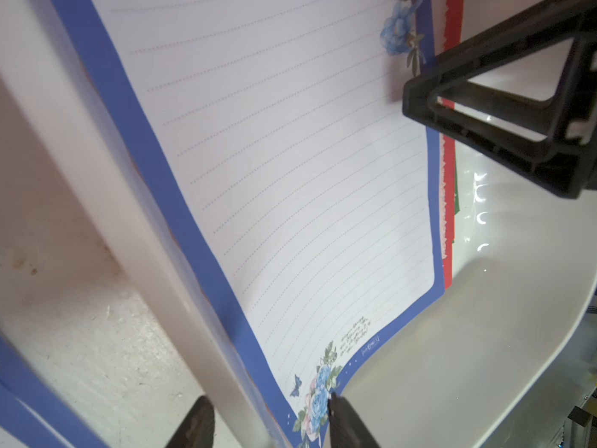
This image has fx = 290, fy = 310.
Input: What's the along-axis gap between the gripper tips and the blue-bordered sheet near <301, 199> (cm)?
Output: roughly 7.4 cm
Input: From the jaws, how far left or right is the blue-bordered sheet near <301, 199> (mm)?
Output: right: 16 mm
